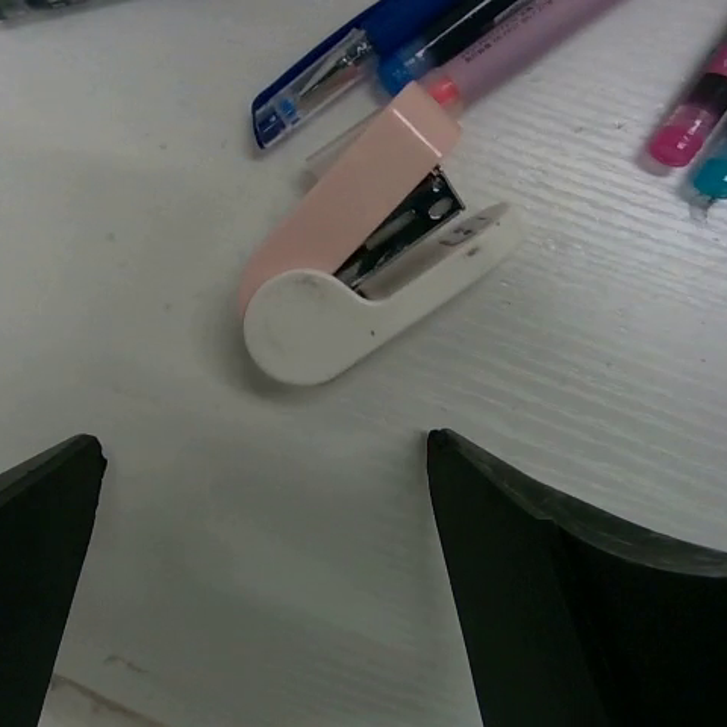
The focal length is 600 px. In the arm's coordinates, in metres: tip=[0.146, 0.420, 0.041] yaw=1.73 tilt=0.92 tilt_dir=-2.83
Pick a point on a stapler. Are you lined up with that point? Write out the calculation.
Stapler: pixel (365, 280)
Where the gripper would land if lowered vertically: (272, 441)
Offset right in the picture: about 0.026 m
Offset up in the picture: about 0.038 m
Picture right, in the arm's axes = (cos(yaw), sin(yaw)) = (cos(1.73), sin(1.73)) = (-0.159, 0.987)
Picture up, in the arm's axes = (-sin(yaw), cos(yaw)) = (-0.987, -0.159)
Move = offset right * picture right + offset up * picture up = 0.026 * (-0.159, 0.987) + 0.038 * (-0.987, -0.159) = (-0.042, 0.020) m
Target = tip + move = (0.146, 0.420) + (-0.042, 0.020) = (0.104, 0.440) m
Distance to move = sqrt((-0.042)^2 + 0.020^2) = 0.047 m
Lined up (within 0.02 m)? 0.047 >= 0.02, so no
